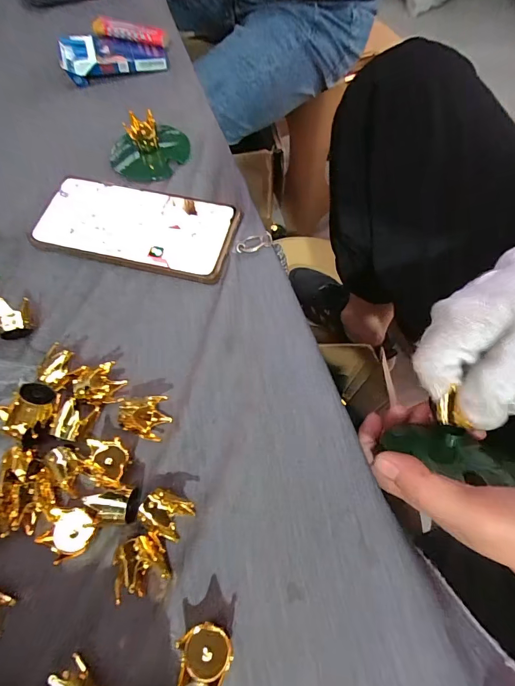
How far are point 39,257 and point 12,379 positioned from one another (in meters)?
0.119

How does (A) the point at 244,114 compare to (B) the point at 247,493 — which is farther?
(A) the point at 244,114

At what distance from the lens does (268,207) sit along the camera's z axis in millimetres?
912

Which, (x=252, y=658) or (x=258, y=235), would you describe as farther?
(x=258, y=235)

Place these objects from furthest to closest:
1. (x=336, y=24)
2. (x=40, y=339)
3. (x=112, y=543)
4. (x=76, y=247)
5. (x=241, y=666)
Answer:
(x=336, y=24)
(x=76, y=247)
(x=40, y=339)
(x=112, y=543)
(x=241, y=666)

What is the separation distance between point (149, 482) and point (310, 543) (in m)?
0.104

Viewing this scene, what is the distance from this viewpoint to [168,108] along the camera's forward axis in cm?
39.4

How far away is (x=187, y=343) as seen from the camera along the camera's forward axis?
281mm

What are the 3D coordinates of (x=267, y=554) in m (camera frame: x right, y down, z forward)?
(0.006, 0.124, 0.222)

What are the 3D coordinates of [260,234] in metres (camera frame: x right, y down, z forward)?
(0.002, -0.092, 0.322)

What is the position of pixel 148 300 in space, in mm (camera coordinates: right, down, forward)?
(-87, -34, 300)

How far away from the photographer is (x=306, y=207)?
1.147m

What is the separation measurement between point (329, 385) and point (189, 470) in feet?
0.359

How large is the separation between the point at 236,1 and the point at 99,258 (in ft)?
2.615

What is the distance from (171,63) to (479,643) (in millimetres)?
573

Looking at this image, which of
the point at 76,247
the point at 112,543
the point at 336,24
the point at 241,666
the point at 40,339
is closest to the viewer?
the point at 241,666

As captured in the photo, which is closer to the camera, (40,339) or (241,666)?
(241,666)

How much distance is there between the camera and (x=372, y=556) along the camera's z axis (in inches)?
8.60

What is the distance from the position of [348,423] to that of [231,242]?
0.170 metres

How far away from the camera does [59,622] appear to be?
0.212m

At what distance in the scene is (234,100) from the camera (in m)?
0.655

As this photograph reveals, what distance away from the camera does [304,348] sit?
0.904 ft

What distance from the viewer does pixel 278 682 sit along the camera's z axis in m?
0.196
